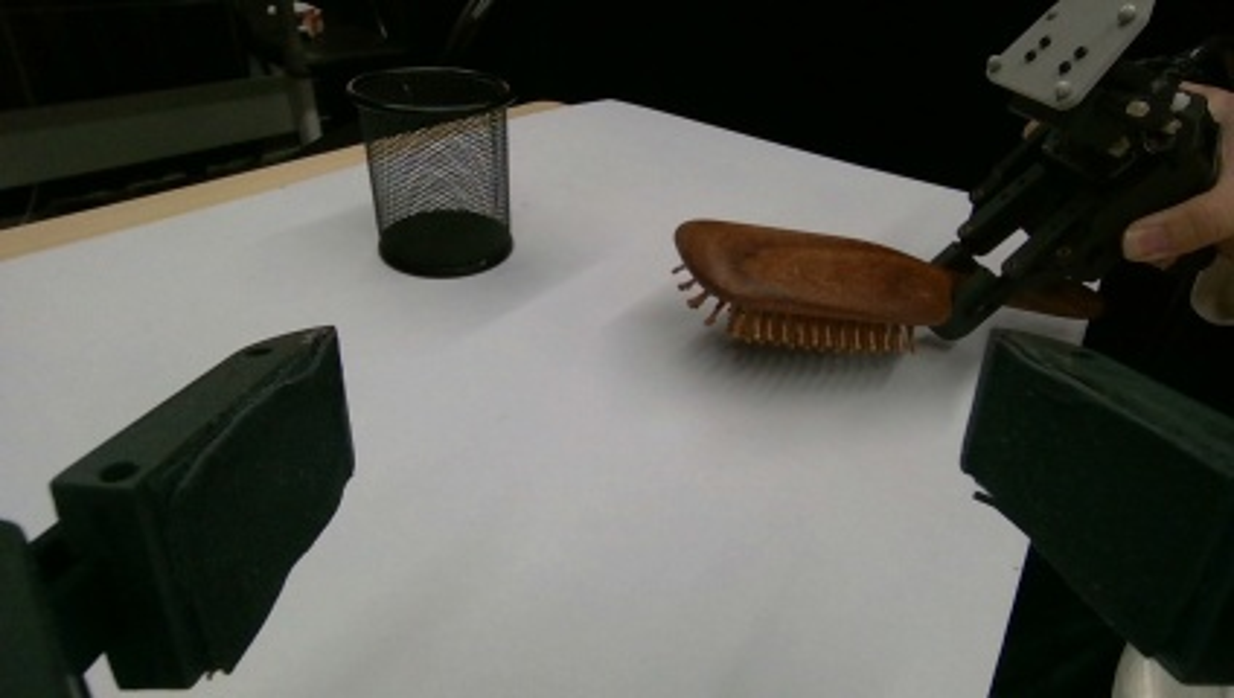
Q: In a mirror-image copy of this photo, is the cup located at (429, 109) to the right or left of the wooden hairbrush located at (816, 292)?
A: right
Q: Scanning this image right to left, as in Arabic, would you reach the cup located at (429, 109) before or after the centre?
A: after
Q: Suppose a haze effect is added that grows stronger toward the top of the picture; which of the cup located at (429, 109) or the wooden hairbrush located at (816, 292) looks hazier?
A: the cup
